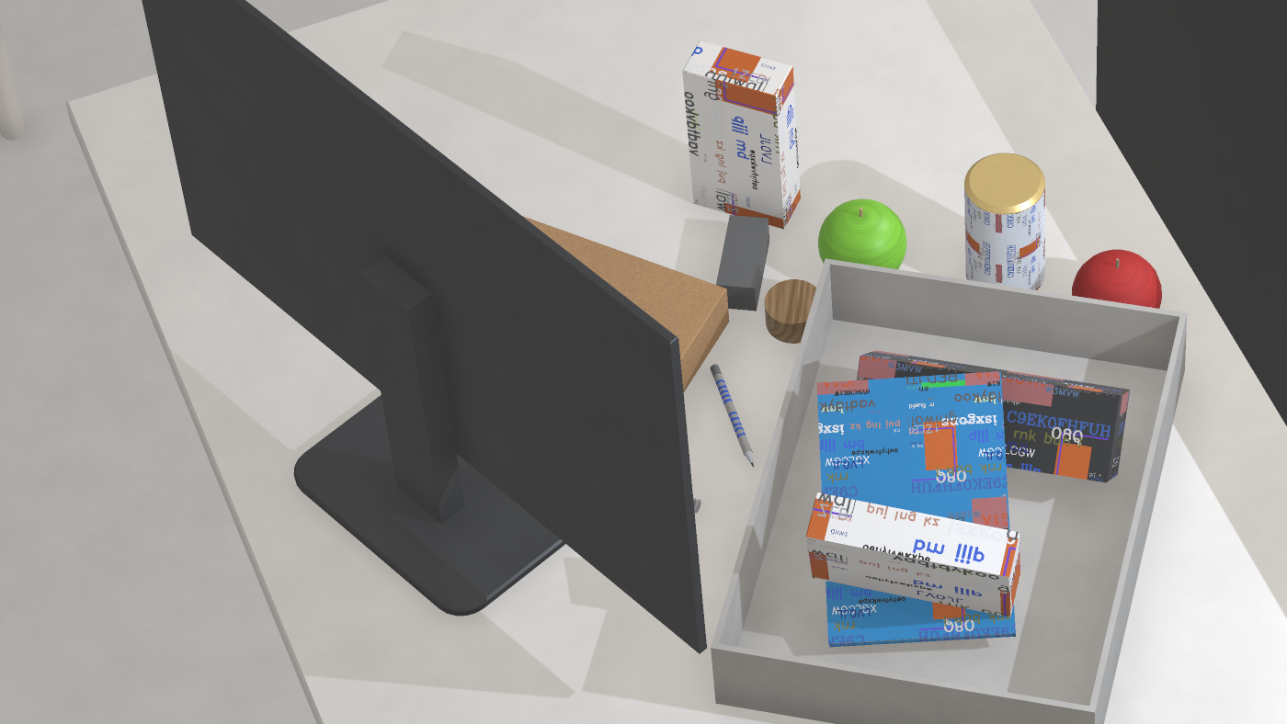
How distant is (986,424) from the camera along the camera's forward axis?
146.94 inches

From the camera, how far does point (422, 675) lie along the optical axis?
373.3cm

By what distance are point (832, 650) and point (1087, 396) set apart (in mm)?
285

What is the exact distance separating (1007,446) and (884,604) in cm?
16.8

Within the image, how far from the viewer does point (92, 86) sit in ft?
16.64

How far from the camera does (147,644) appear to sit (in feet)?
15.10

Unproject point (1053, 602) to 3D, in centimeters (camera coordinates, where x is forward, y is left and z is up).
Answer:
(373.5, -32.4, -19.0)

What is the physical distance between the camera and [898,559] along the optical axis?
142.66 inches

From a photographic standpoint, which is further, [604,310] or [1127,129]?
[1127,129]

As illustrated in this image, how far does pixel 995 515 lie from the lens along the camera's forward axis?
3710 mm

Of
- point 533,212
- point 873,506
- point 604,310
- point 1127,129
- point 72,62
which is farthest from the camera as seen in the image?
point 72,62

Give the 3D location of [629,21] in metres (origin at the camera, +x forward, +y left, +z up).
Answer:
(4.163, 0.013, 0.300)

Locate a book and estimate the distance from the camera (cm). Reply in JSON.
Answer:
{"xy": [918, 470], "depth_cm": 372.7}

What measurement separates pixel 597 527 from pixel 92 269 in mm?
1395

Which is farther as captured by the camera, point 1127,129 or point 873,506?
point 1127,129

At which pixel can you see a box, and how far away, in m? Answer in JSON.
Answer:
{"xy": [742, 133], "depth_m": 3.924}

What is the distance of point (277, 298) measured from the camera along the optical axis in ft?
12.71

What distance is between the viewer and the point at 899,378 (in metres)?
3.75

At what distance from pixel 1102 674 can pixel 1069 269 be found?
18.61 inches
